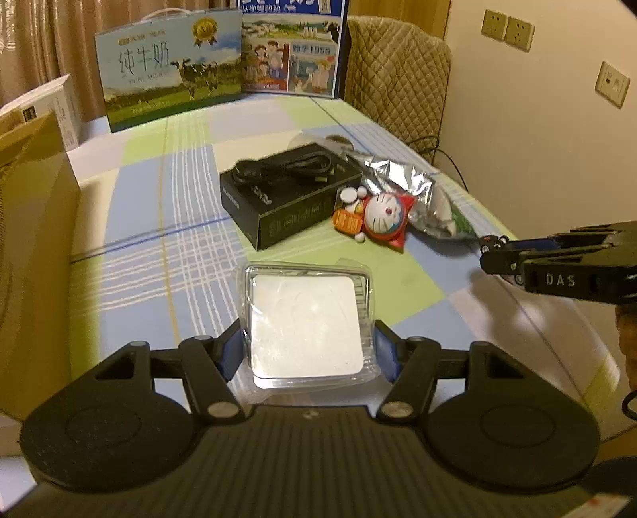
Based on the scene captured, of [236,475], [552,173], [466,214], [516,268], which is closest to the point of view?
[236,475]

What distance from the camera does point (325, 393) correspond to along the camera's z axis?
0.183 meters

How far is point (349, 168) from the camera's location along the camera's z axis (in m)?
0.304

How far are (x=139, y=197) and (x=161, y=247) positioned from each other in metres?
0.100

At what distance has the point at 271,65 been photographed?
1.745 ft

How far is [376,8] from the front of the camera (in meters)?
0.575

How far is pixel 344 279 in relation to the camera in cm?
15.8

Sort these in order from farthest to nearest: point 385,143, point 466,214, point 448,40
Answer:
point 448,40 > point 385,143 > point 466,214

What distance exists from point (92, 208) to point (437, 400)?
1.369 feet

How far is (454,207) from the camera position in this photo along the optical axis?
0.942 ft

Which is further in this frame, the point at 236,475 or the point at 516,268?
the point at 516,268

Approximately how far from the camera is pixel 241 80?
55.9cm

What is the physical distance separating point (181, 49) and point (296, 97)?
0.878 ft

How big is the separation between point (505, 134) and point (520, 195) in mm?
182

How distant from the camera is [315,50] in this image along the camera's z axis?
0.501 metres

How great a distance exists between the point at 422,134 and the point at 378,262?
0.778 metres

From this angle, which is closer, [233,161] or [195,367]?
[195,367]

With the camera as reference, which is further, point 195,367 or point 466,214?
point 466,214

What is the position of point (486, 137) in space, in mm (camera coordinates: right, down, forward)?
(538, -354, 746)

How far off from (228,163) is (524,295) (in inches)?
15.61

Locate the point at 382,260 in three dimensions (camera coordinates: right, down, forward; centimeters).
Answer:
(6.7, 0.7, 27.6)

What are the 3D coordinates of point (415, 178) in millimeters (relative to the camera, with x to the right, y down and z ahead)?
(116, -83, 310)

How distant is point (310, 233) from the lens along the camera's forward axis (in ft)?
0.967
